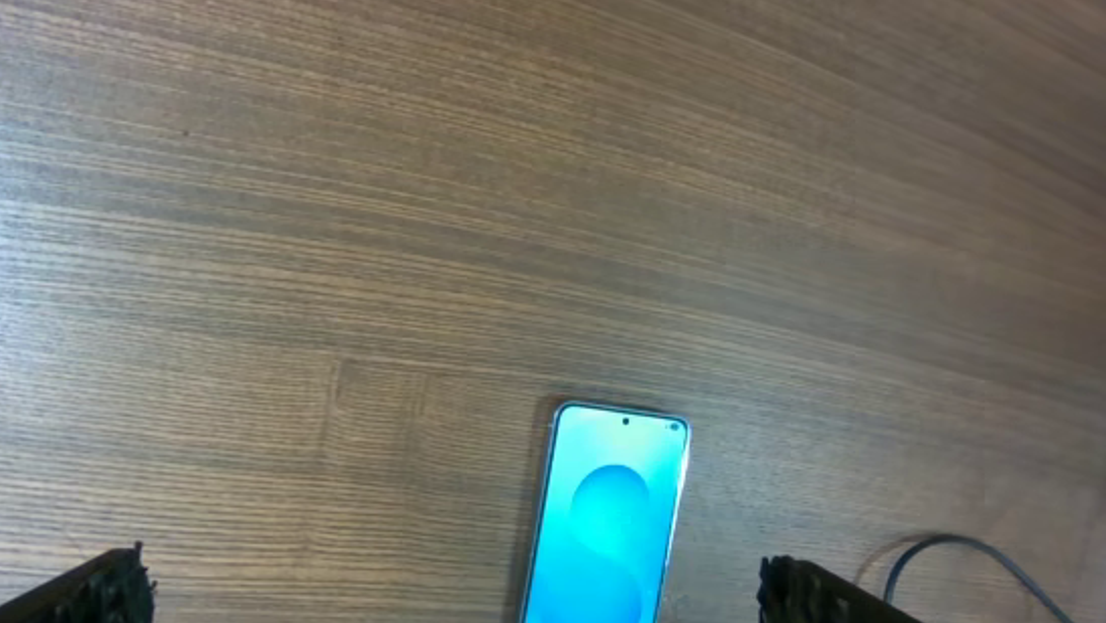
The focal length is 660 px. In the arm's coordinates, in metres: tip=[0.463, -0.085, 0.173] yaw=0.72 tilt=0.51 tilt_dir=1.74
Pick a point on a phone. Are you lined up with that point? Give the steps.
Phone: at (617, 448)
Spot straight below the gripper: (340, 423)
Gap right in the picture ≈ 0.125 m
Gap up in the picture ≈ -0.014 m
Picture right, in the arm's axes = (cos(yaw), sin(yaw)) = (cos(0.72), sin(0.72)) = (0.752, 0.659)
Picture up, in the arm's axes = (-sin(yaw), cos(yaw)) = (-0.659, 0.752)
Move = gap right × picture right + gap up × picture up = 0.125 × (0.752, 0.659) + (-0.014) × (-0.659, 0.752) = (0.103, 0.072) m
Goal = tip + move = (0.463, -0.085) + (0.103, 0.072) = (0.566, -0.013) m
Distance to move = √(0.103² + 0.072²) = 0.126 m
Lined up (within 0.02 m)? 0.126 ≥ 0.02, so no
